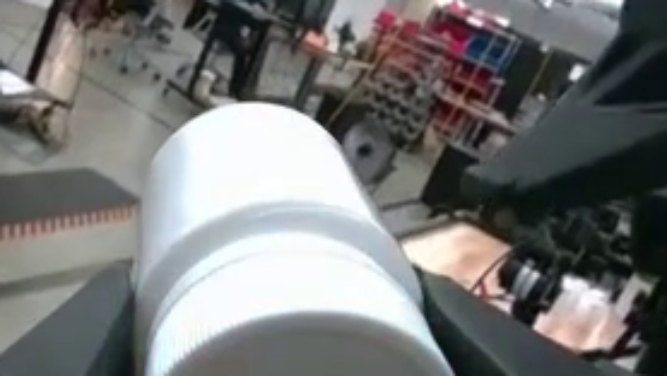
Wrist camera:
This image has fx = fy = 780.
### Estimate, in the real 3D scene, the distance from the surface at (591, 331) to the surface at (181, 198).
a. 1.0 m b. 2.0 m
b

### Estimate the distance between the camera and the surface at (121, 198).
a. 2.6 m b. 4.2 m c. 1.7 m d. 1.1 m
b

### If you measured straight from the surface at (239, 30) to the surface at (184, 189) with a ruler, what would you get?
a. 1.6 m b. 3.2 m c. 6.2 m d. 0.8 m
c

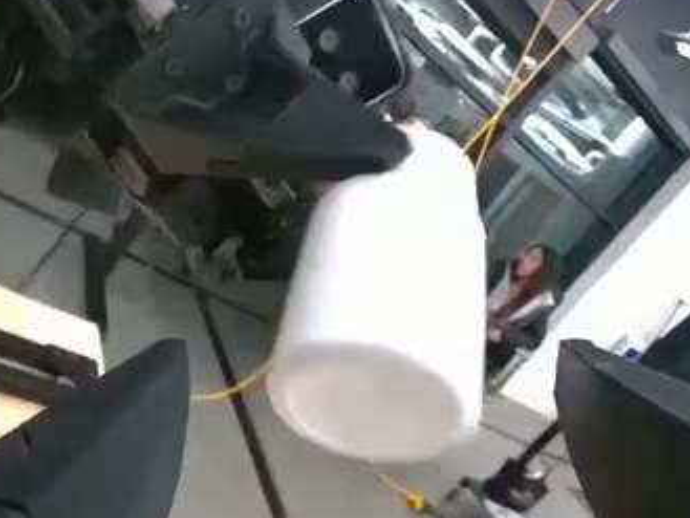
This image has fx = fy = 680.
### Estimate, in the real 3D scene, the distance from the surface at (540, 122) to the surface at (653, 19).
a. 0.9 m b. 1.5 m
a

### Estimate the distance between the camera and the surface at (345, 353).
0.1 m

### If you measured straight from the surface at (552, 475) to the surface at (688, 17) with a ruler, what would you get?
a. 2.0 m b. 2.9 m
b

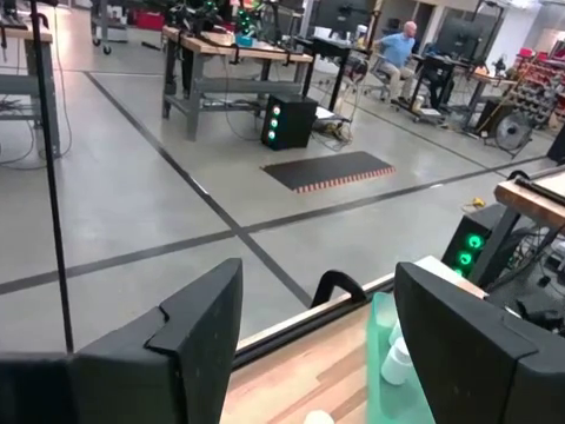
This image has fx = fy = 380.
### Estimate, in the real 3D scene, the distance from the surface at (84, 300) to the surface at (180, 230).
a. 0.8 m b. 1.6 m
a

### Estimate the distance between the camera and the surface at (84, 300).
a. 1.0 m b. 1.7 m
b

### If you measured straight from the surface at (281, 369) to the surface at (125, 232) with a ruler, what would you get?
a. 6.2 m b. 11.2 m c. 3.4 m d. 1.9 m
d

